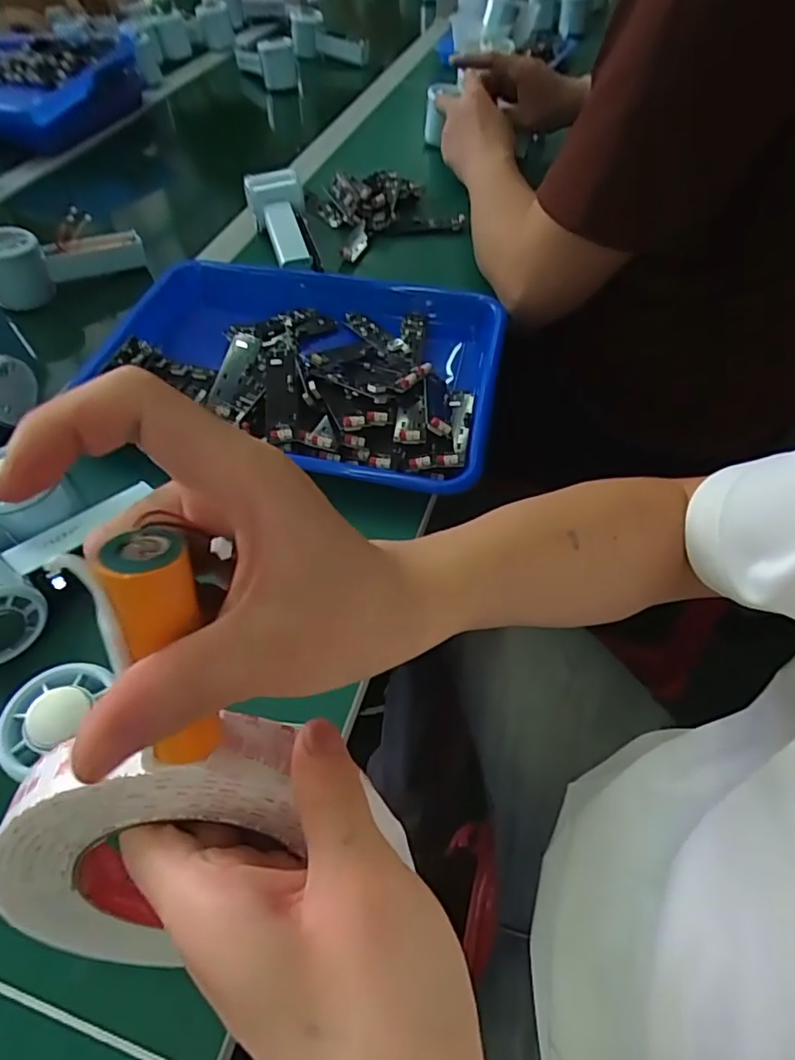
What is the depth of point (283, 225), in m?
0.619
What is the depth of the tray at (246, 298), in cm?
52.0
